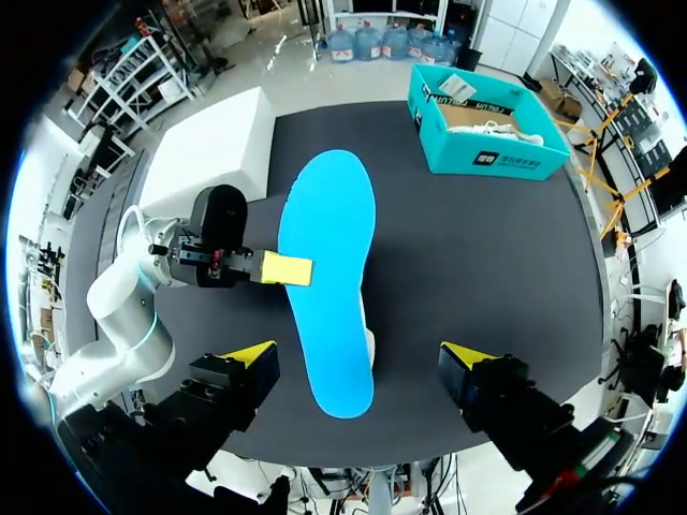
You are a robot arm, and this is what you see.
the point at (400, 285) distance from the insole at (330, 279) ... 11.8 inches
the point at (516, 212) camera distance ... 18.7 inches
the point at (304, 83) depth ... 64.7 inches
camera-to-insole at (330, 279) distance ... 6.8 inches
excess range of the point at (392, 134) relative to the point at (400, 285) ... 3.0 inches
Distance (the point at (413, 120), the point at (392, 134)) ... 3.6 inches
